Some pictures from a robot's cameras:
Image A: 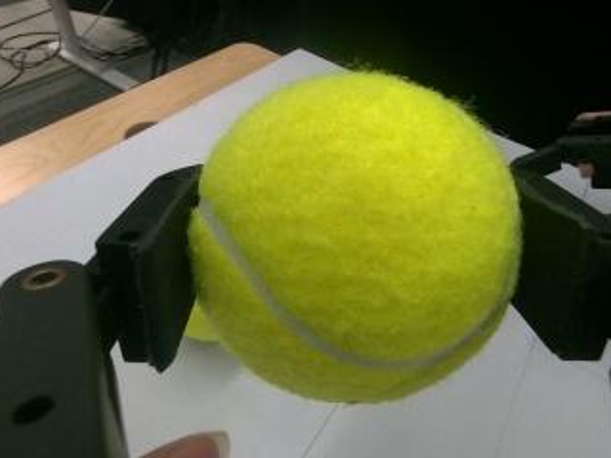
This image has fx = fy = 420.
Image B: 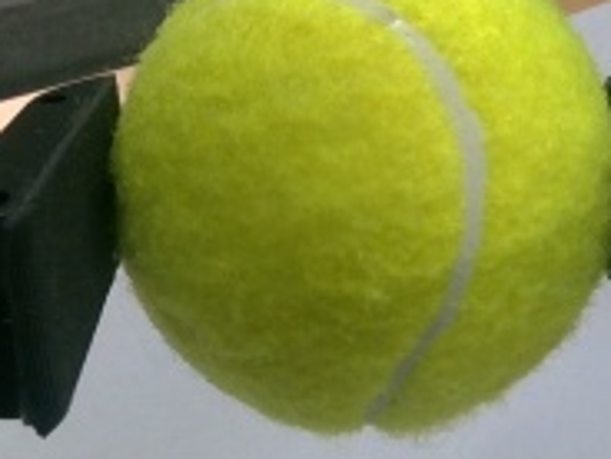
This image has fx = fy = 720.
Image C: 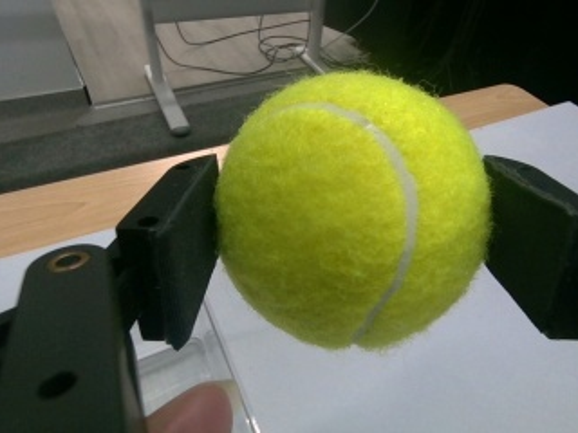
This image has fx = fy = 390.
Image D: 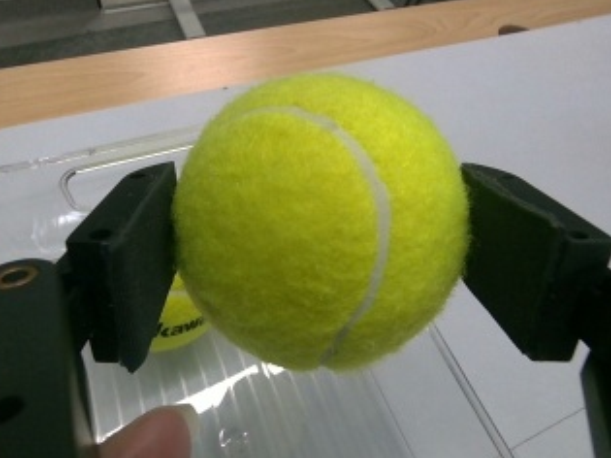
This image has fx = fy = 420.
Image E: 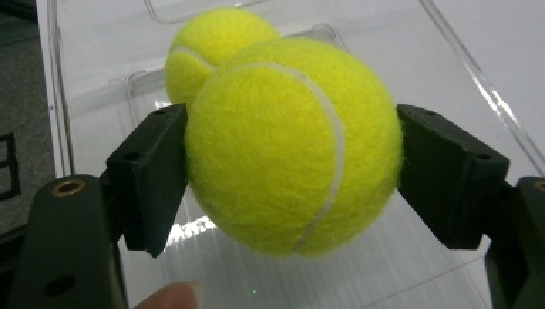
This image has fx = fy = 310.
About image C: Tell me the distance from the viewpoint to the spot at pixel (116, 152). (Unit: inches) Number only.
57.9
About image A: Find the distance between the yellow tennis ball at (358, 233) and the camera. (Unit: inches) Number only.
2.8
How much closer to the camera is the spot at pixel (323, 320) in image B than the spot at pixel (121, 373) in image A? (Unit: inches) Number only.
6.5
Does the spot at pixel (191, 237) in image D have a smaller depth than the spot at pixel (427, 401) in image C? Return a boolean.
True
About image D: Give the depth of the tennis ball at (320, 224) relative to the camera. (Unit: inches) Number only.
3.2
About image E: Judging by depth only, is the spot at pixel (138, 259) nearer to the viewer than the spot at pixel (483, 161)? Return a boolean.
False
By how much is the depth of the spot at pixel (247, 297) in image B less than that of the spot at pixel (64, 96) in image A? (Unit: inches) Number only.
62.1
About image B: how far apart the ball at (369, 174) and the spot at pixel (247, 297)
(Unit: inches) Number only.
0.9
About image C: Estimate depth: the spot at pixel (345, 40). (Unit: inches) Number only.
90.4
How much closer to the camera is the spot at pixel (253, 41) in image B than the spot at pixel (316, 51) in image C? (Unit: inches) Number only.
76.2
